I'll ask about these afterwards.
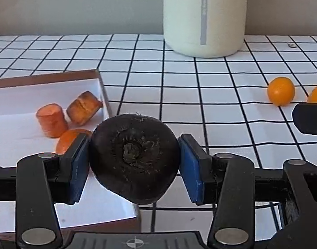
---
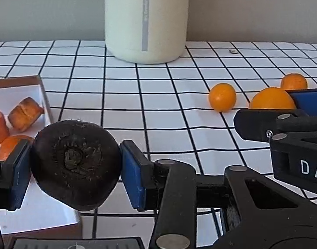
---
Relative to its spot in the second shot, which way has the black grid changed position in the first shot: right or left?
Right.
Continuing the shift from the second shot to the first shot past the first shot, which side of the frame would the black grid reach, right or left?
Right.
